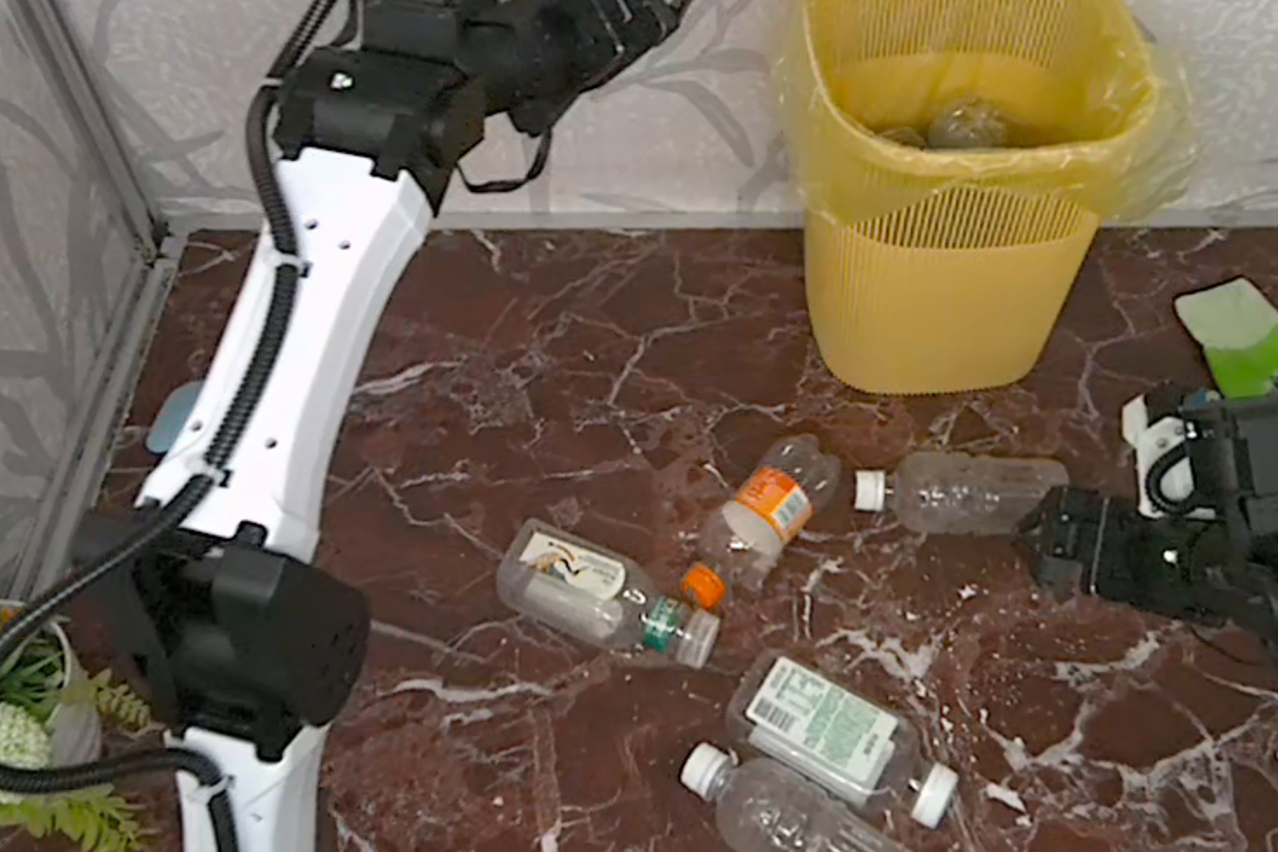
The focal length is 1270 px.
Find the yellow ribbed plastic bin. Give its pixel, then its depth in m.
(968, 109), 1.078 m
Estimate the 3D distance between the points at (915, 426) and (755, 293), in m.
0.20
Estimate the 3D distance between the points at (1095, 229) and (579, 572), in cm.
47.6
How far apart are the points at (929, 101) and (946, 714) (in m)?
0.53
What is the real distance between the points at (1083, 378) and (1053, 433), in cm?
6.9
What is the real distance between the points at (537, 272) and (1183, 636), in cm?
64.3
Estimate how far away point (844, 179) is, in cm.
90.0
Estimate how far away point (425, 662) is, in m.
0.95
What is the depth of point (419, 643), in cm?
95.9
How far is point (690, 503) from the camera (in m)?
1.04
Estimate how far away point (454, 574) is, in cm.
100.2
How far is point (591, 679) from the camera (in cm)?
94.2
